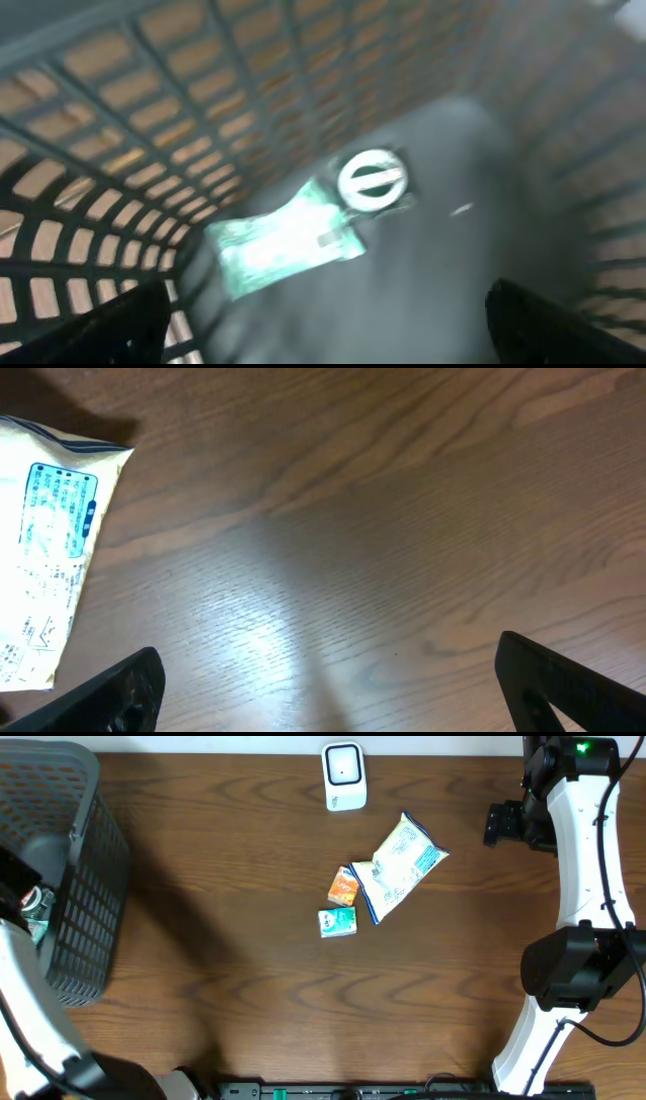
Which direction and how far sideways to align the fingertips with the snack bag at pixel <45, 559>? Measure in inches.
Answer: 7.1 inches to the left
After a 6 inches push forward along its pointing axis, is the end effector still shy of the snack bag at pixel <45, 559>? Return a boolean.
Answer: False
